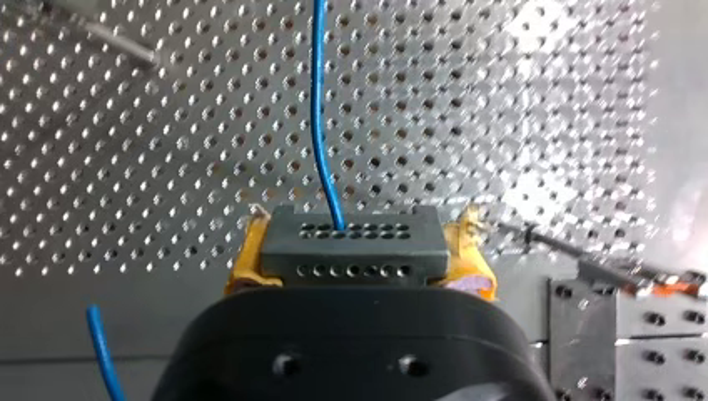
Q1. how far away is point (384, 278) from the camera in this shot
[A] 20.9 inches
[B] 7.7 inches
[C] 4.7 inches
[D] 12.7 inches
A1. C

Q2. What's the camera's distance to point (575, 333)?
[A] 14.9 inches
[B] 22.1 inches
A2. A

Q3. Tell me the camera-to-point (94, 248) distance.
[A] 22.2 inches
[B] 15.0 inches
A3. B

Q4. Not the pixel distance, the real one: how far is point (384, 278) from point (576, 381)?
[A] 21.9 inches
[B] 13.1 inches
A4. B

